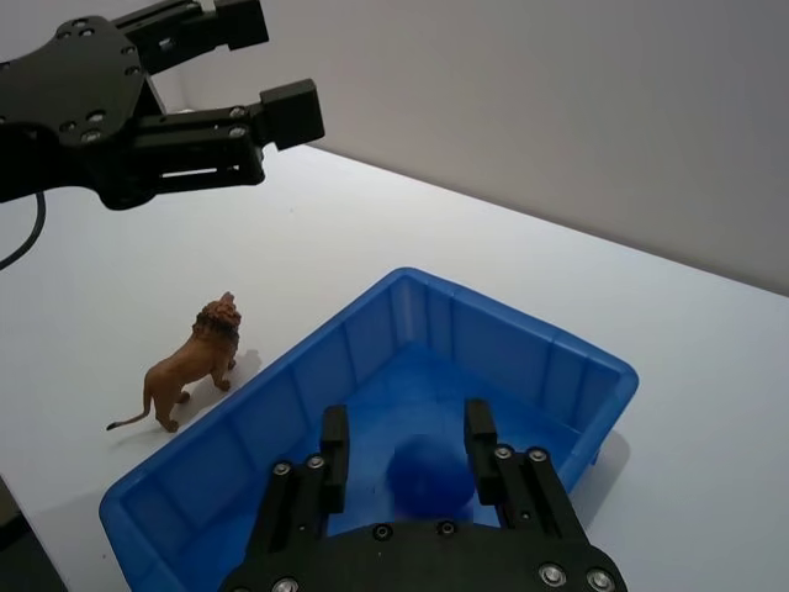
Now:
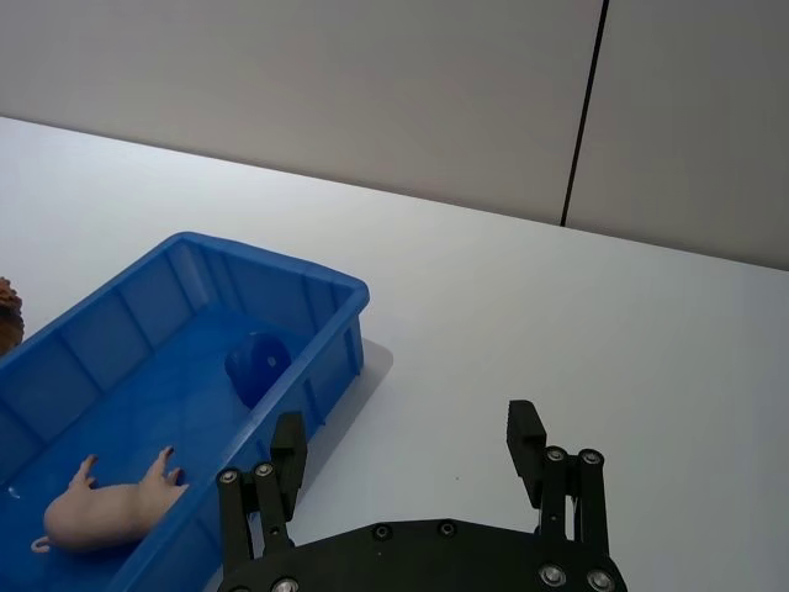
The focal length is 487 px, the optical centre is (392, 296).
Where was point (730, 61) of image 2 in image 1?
out of view
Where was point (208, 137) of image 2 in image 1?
[401, 151]
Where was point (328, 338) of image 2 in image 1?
[599, 435]
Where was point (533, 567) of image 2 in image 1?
on the gripper
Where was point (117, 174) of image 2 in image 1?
[307, 179]
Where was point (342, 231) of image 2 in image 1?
[549, 276]
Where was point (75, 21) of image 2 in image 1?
[293, 28]
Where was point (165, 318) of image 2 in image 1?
[374, 354]
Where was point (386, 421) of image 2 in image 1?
[629, 531]
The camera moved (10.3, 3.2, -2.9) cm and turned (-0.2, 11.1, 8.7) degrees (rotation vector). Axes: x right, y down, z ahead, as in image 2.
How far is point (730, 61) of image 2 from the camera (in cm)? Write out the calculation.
Same point in image 1: out of view, so can't triangulate
Estimated depth ≈ 34.0 cm
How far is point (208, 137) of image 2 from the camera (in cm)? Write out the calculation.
Same point in image 1: (401, 151)
Lens distortion: small
Without the rotation = (401, 151) rotated by (0.2, -11.1, -8.7) degrees = (283, 154)
Disparity in x = 283 − 208 = 75 px
Pixels from centre = 283 − 392 = -109 px
Depth = (focal length × move right − pixels from centre × move ahead) / disparity = (487 × 10.3 − (-109) × (-2.9)) / 75 = (5016.1 − 316.1) / 75 = 4700 / 75 = 62.7 cm
